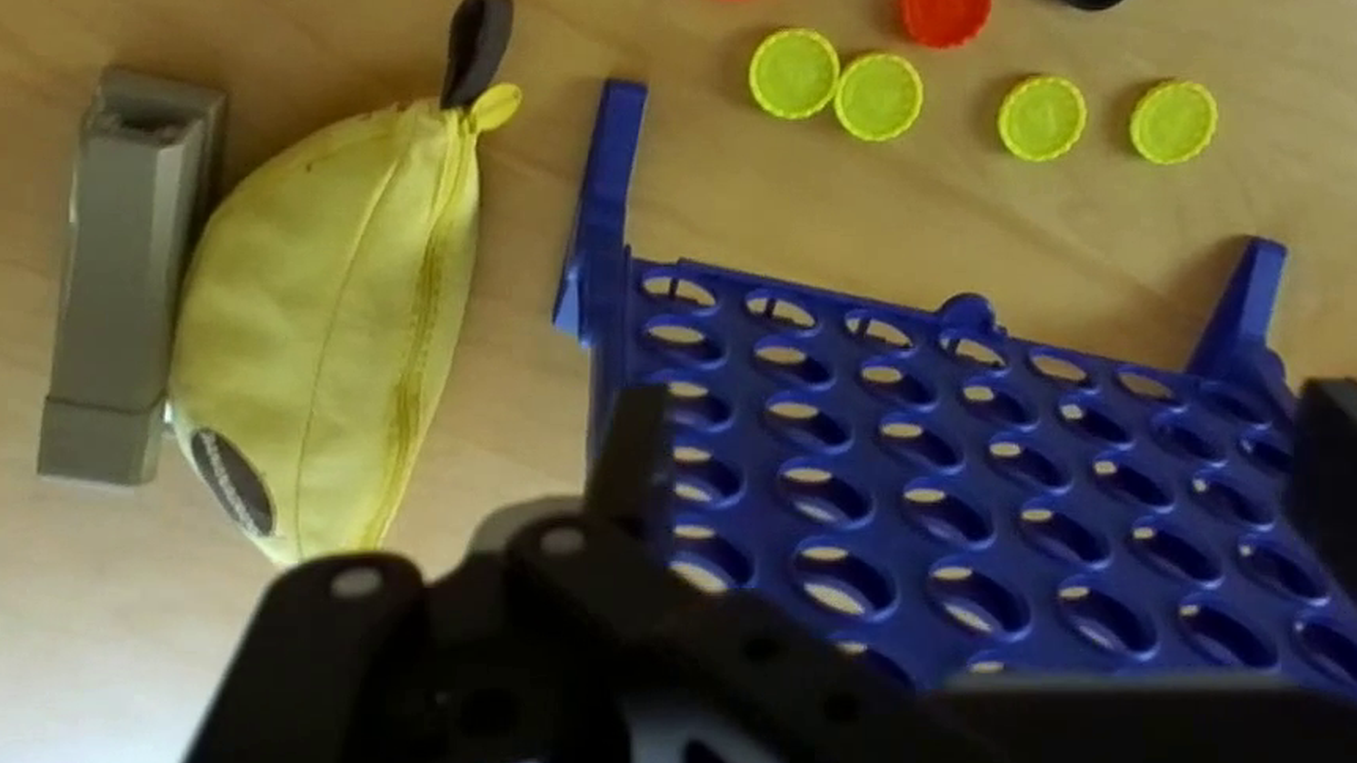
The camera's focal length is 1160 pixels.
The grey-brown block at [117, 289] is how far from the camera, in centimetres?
about 38.5 centimetres
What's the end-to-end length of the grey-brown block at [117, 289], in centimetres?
about 14.0 centimetres
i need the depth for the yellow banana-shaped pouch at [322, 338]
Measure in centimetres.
about 39.6 centimetres
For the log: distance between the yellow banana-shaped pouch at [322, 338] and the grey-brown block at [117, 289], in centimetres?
about 6.7 centimetres
